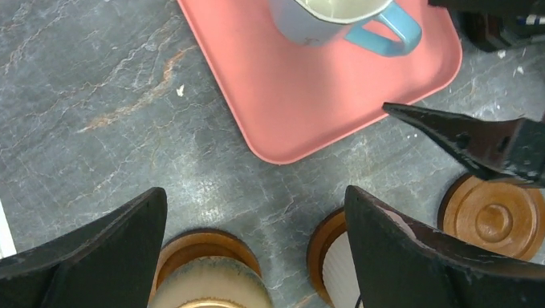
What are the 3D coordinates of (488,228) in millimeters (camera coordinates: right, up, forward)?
(216, -74, 354)

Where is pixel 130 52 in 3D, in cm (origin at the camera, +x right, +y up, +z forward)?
(-12.9, 9.2, 30.8)

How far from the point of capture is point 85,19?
0.988 ft

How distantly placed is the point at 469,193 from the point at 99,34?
1.248 ft

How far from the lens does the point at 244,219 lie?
13.12 inches

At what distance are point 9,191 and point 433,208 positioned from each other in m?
0.41

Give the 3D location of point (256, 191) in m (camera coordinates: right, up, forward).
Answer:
(-0.016, -0.036, 0.332)

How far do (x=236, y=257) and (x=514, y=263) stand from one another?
27.0 centimetres

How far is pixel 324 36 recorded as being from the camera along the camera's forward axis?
0.26 m

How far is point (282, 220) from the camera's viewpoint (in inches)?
13.29

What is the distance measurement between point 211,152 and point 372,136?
0.16 m

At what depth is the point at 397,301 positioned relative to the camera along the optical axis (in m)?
0.09

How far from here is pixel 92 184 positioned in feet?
1.03

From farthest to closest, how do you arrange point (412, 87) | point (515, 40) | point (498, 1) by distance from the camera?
point (412, 87) > point (515, 40) > point (498, 1)

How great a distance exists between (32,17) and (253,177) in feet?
0.80

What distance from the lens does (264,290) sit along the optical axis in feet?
0.90

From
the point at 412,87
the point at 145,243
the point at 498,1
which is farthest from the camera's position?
the point at 412,87

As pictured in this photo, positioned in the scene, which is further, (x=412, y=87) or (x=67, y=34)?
(x=412, y=87)

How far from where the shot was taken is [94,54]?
304 millimetres

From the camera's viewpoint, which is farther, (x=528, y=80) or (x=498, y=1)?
(x=528, y=80)

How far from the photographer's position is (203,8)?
12.19 inches

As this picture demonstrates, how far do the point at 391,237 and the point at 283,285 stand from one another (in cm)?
27.0

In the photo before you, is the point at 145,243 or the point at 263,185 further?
the point at 263,185
